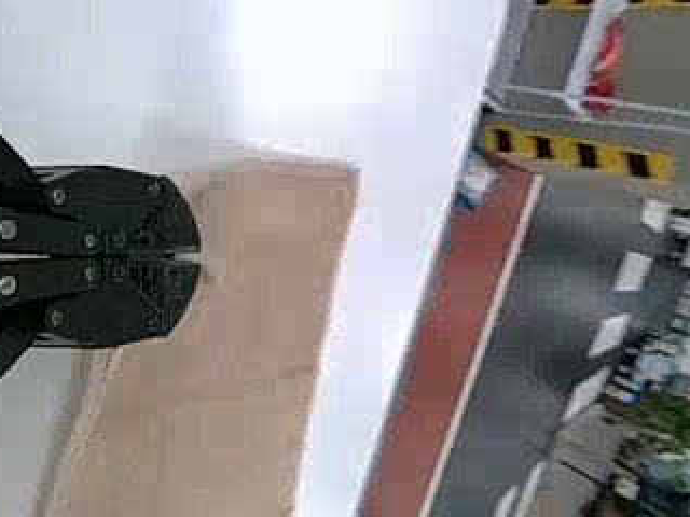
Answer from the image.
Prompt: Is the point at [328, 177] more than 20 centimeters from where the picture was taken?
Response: Yes.

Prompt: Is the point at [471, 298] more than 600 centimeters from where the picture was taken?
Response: No.

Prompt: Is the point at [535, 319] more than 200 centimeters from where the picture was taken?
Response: Yes.

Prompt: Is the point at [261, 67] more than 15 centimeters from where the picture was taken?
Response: Yes.

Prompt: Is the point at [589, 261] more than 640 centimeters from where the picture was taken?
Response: No.

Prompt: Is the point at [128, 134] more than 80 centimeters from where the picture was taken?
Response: No.

